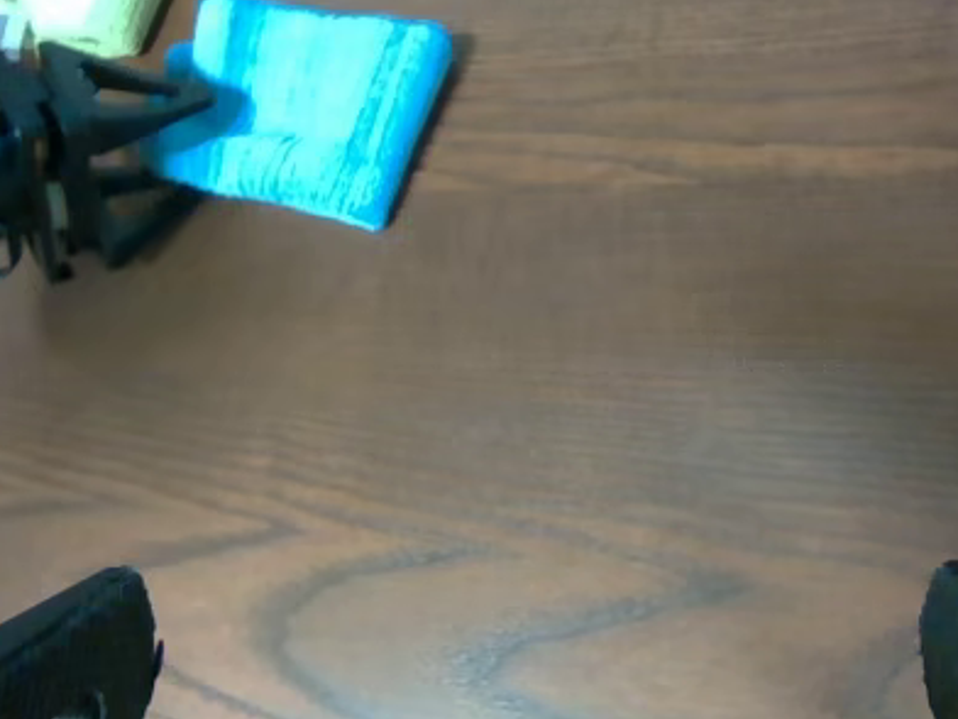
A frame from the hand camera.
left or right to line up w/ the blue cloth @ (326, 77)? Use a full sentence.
With respect to the fingers, the blue cloth @ (326, 77) is located on the left.

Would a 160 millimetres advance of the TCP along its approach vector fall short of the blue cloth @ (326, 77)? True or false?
true

